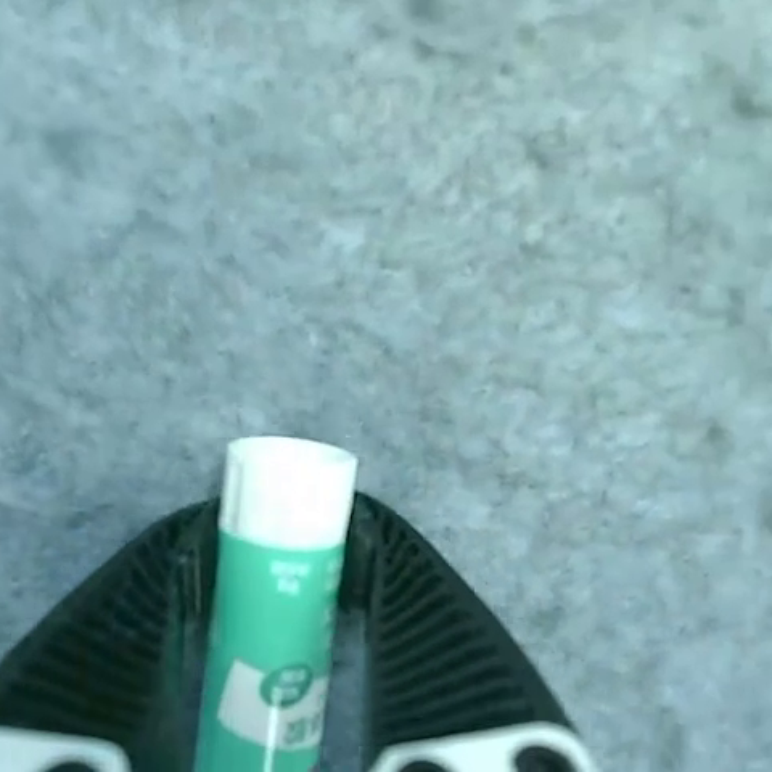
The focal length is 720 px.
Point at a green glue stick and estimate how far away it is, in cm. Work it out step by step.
Pixel: (275, 618)
Endpoints: (215, 601), (335, 613)
Apparent span = √((335 - 215)² + (613 - 601)²) = 121 px
Actual span ≈ 1.9 cm
Depth = focal length · actual span / apparent span = 720 · 1.9 / 121 = 11.3 cm
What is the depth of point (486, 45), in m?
0.117
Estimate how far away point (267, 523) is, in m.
0.108
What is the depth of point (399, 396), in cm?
12.4
